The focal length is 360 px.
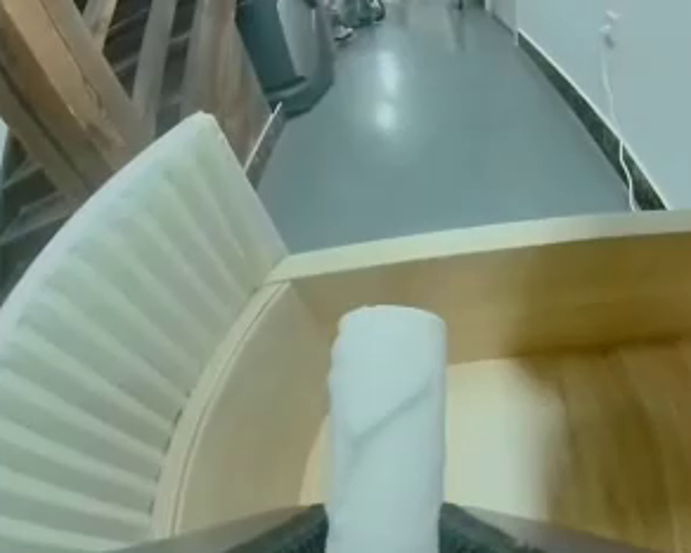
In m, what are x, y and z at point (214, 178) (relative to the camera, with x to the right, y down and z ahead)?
(-0.049, -0.038, 0.134)

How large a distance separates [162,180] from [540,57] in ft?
6.969

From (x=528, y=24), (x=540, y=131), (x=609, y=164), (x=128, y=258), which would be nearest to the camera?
(x=128, y=258)

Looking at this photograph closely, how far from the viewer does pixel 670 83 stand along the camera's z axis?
2.186 feet

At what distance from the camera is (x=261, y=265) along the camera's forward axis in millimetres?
164

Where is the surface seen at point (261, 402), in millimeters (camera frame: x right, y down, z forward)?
(-40, 58, 159)

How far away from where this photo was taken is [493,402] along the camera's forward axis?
0.629ft

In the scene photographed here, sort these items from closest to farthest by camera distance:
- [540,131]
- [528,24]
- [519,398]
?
[519,398] < [540,131] < [528,24]

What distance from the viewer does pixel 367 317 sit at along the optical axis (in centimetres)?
10.7

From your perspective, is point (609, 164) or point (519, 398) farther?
point (609, 164)

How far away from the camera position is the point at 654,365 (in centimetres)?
17.1

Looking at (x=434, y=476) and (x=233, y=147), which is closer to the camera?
(x=434, y=476)

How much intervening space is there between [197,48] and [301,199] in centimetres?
62.5

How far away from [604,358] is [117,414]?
0.828 ft

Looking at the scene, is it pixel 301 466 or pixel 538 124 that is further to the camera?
pixel 538 124

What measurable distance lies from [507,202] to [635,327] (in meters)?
0.966

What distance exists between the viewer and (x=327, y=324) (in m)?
0.188

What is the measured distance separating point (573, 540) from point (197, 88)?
133.9 cm

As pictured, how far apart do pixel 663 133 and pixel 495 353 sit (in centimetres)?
102.9

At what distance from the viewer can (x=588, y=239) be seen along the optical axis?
5.17 inches

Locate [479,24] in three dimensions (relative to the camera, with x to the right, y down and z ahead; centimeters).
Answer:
(91.5, -188.8, 231.2)

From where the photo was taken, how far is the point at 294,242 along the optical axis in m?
1.154

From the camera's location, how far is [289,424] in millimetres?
181
